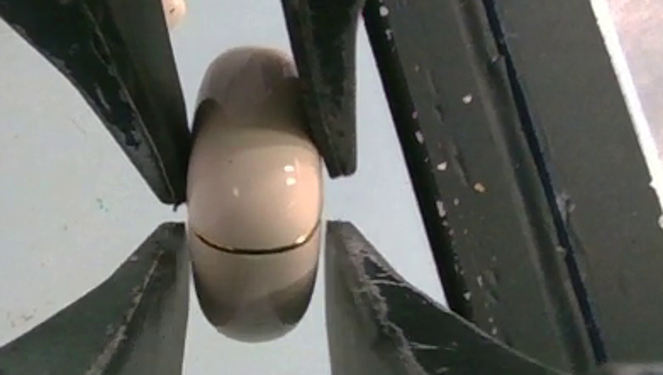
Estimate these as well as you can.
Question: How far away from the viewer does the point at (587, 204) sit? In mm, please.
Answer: 380 millimeters

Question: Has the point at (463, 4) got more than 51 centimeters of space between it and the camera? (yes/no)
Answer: no

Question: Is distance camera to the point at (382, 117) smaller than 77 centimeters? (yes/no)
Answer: yes

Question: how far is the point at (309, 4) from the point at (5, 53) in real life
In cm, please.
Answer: 27.0 centimeters

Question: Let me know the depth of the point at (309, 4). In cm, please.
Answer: 9.1 centimeters

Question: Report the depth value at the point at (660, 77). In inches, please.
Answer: 16.0 inches

